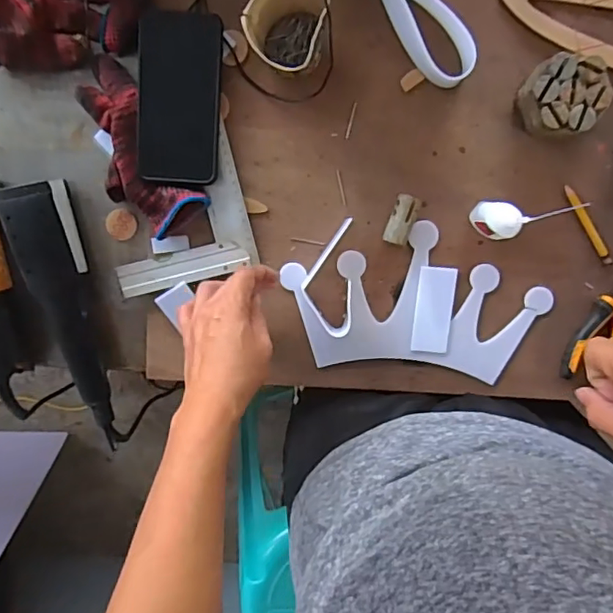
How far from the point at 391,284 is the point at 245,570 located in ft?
1.519

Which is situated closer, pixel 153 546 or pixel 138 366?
pixel 153 546

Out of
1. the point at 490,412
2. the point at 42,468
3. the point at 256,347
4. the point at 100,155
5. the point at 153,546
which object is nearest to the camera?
the point at 153,546

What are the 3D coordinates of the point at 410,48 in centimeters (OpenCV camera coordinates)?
(10.3, -25.3, 54.5)

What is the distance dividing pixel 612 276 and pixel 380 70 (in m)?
0.324

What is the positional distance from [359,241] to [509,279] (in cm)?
16.5

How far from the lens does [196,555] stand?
394mm

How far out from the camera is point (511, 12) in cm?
54.9

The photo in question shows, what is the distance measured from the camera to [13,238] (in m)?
0.539

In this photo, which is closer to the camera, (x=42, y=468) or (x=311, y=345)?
(x=311, y=345)

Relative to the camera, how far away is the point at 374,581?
1.142 ft

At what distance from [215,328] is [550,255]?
0.362 m

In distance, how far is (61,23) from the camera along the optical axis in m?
0.569

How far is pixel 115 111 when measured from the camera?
1.829ft

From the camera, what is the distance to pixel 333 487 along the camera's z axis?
1.627ft

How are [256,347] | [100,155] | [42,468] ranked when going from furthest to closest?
[42,468]
[100,155]
[256,347]

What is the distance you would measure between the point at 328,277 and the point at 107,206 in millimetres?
256

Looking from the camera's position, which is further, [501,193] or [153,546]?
[501,193]

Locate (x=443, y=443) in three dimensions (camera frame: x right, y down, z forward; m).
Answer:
(0.121, 0.121, 0.489)

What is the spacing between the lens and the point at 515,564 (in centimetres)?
28.9

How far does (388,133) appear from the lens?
1.877 ft

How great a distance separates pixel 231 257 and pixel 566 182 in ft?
1.182

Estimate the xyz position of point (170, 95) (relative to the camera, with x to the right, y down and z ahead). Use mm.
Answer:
(-132, -205, 540)
